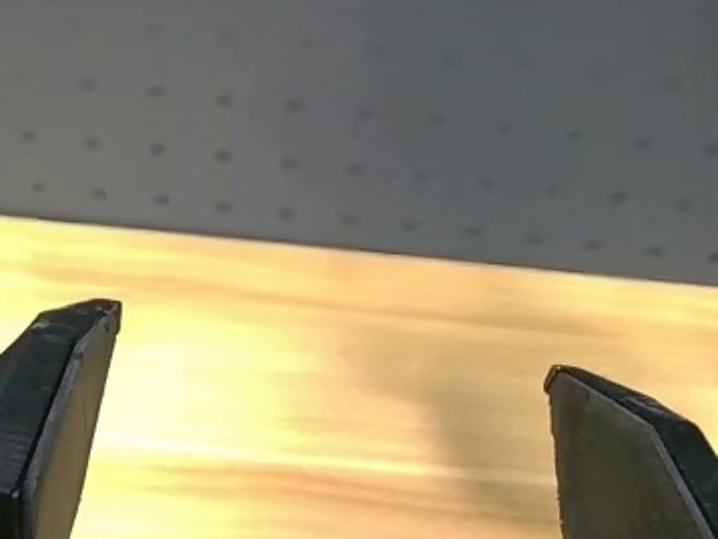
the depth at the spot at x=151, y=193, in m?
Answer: Around 0.290 metres.
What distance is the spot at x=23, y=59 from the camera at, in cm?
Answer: Around 25.1 centimetres.
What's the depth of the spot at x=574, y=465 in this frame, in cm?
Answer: Around 11.6 centimetres.
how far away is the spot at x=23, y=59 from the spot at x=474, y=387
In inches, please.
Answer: Around 7.0 inches.
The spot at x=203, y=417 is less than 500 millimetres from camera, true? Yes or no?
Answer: Yes.
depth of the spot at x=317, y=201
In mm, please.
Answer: Around 296 millimetres.
